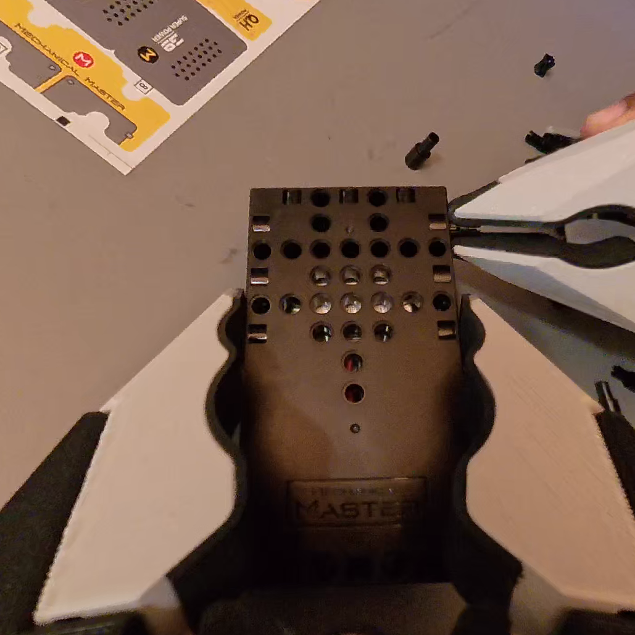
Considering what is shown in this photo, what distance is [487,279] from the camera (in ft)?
0.648

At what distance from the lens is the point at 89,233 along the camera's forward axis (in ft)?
0.486

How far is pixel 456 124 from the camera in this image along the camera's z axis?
0.222m

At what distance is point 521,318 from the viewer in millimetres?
198

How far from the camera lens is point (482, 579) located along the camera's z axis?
67 mm

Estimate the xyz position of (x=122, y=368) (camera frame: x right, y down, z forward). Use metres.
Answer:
(-0.051, 0.015, 0.139)

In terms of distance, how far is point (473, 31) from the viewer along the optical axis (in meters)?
0.248

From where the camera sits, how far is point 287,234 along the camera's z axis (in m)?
0.140

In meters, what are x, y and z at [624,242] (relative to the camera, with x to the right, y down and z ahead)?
(0.089, -0.021, 0.137)

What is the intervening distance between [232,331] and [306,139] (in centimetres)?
9.7

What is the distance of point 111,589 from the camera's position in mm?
63

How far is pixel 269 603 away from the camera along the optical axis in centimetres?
13.0

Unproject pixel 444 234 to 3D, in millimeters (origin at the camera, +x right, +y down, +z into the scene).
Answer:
(36, -23, 137)
